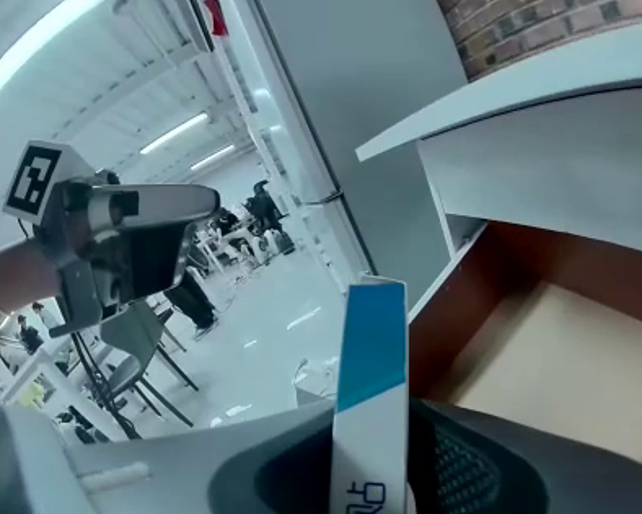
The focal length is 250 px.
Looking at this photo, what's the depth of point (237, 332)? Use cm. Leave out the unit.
199

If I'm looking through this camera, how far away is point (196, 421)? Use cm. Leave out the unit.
116

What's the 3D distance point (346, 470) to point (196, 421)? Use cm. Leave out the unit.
153

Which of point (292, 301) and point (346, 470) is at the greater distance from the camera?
point (292, 301)

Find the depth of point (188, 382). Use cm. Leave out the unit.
140

